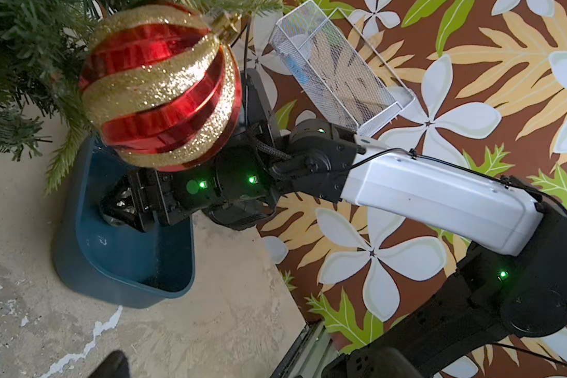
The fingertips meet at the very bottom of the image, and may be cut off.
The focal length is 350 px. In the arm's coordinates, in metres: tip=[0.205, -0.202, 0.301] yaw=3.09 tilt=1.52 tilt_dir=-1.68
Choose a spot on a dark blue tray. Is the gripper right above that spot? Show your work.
Dark blue tray: pixel (129, 267)
Spot straight below the gripper: below the picture
Error right in the picture ≈ 0.075 m
Error up in the picture ≈ 0.273 m
Picture right, in the arm's axes = (cos(yaw), sin(yaw)) = (cos(3.09), sin(3.09)) = (-0.999, 0.052)
Picture up, in the arm's axes = (-sin(yaw), cos(yaw)) = (-0.052, -0.999)
Move = error right × picture right + error up × picture up = 0.075 × (-0.999, 0.052) + 0.273 × (-0.052, -0.999) = (-0.089, -0.269) m
Target = tip + move = (0.205, -0.202) + (-0.089, -0.269) = (0.116, -0.471) m
Length of the move = √((-0.089)² + (-0.269)²) = 0.283 m
Lined up (within 0.02 m)? 0.283 ≥ 0.02, so no
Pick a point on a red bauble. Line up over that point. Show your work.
Red bauble: pixel (161, 86)
Spot straight below the gripper: below the picture
Error right in the picture ≈ -0.061 m
Error up in the picture ≈ 0.086 m
Picture right, in the arm's axes = (cos(yaw), sin(yaw)) = (cos(3.09), sin(3.09)) = (-0.999, 0.052)
Picture up, in the arm's axes = (-sin(yaw), cos(yaw)) = (-0.052, -0.999)
Move = error right × picture right + error up × picture up = -0.061 × (-0.999, 0.052) + 0.086 × (-0.052, -0.999) = (0.056, -0.089) m
Target = tip + move = (0.205, -0.202) + (0.056, -0.089) = (0.261, -0.291) m
Length of the move = √(0.056² + (-0.089)²) = 0.105 m
Already lined up (within 0.02 m)? 0.105 ≥ 0.02, so no
